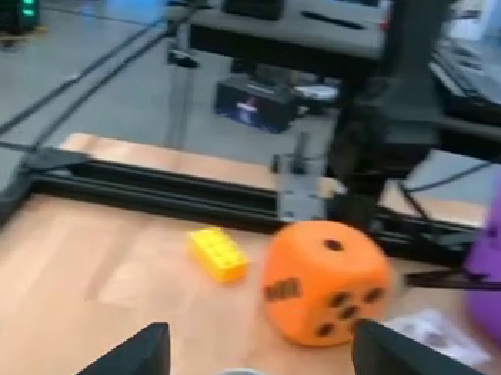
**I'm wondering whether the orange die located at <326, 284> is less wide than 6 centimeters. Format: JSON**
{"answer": false}

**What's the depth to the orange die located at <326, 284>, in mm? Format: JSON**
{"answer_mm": 346}

